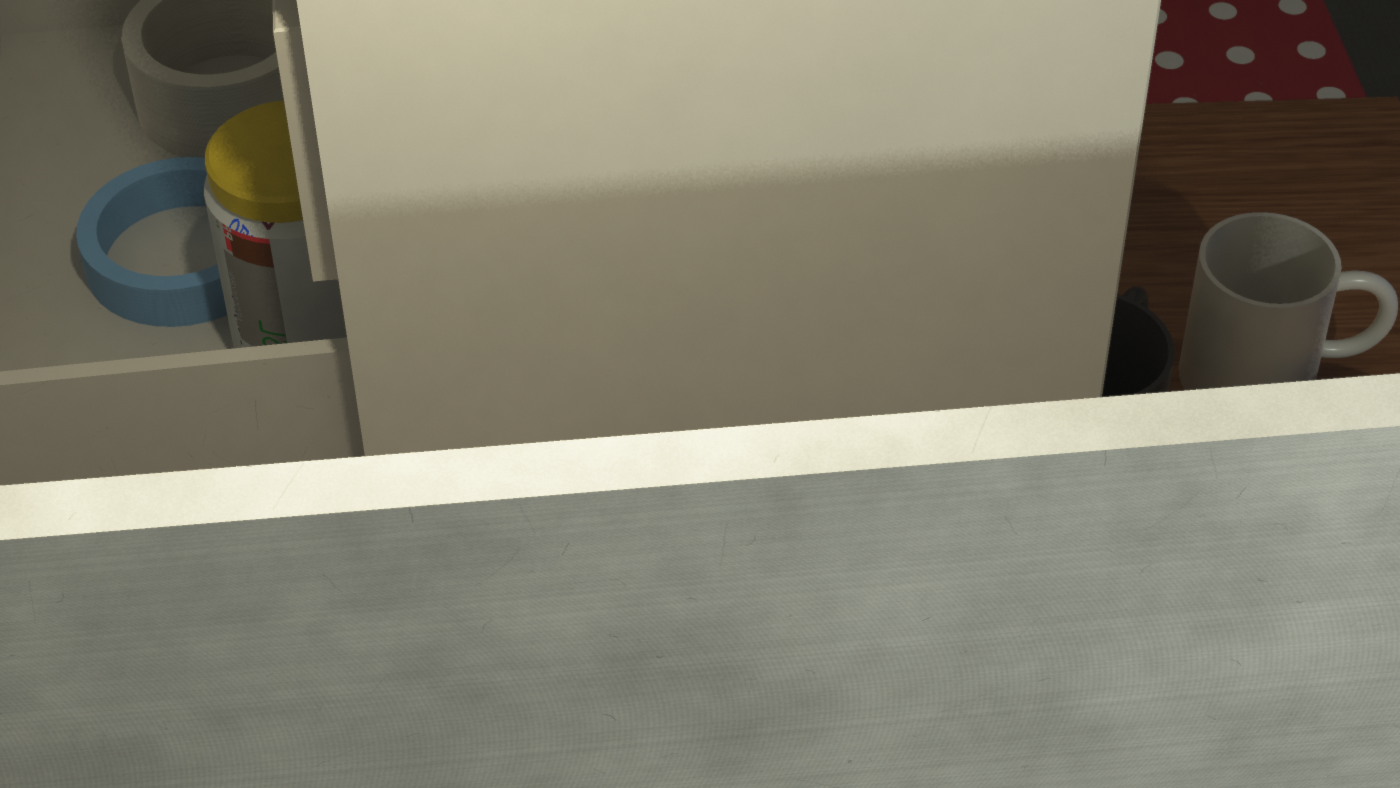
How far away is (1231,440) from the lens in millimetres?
713

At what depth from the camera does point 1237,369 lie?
1360 millimetres

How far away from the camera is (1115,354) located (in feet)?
4.451

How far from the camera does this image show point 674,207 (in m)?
0.993

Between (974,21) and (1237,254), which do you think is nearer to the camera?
(974,21)

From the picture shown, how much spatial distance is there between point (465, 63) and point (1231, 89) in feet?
2.548

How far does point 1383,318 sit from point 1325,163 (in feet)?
0.617

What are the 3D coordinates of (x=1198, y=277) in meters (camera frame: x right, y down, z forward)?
(0.263, -0.061, 1.354)

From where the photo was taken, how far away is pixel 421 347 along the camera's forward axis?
1029mm

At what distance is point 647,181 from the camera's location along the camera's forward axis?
38.67 inches

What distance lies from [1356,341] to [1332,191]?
0.518 feet

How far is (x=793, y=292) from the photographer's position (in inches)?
40.74

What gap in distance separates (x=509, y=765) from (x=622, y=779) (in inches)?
1.44

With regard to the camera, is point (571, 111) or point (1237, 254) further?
point (1237, 254)

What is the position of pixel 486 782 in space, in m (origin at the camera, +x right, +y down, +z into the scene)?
(-0.066, 0.120, 0.791)

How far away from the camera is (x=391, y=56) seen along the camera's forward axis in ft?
3.030

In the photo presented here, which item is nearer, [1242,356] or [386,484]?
[386,484]
